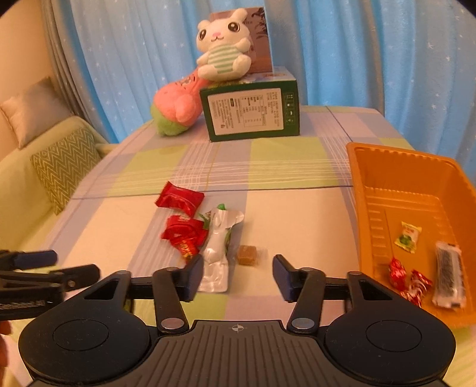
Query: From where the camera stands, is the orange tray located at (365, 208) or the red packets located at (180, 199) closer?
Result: the orange tray
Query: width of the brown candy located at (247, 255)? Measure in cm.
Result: Looks like 2.3 centimetres.
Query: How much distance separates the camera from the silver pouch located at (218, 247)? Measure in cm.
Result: Maybe 25.3 centimetres.
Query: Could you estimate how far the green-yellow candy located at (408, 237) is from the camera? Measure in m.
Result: It's roughly 0.216 metres from the lens.
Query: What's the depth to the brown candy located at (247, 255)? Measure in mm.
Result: 250 millimetres from the camera.
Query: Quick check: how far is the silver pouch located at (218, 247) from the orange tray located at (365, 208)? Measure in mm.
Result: The distance is about 167 millimetres.
